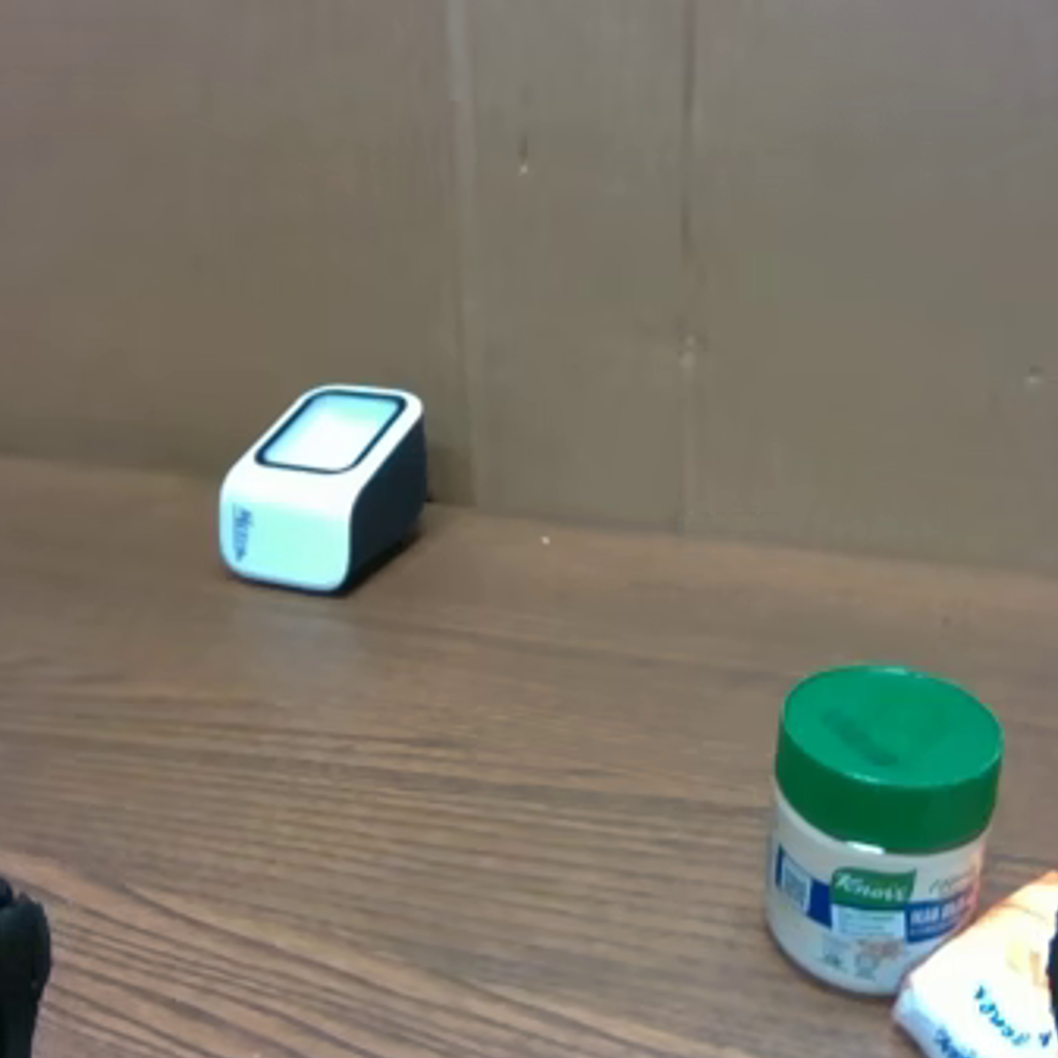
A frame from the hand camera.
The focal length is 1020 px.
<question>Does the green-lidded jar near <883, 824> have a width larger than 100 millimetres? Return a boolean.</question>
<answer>False</answer>
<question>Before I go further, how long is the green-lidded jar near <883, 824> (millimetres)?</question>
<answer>Approx. 102 millimetres.</answer>
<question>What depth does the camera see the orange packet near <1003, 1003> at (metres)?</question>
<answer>Approx. 0.281 metres.</answer>
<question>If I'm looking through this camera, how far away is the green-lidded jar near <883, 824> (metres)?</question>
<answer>Approx. 0.288 metres.</answer>
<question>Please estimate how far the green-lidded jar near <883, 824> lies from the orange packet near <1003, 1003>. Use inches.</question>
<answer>Approx. 2.3 inches.</answer>
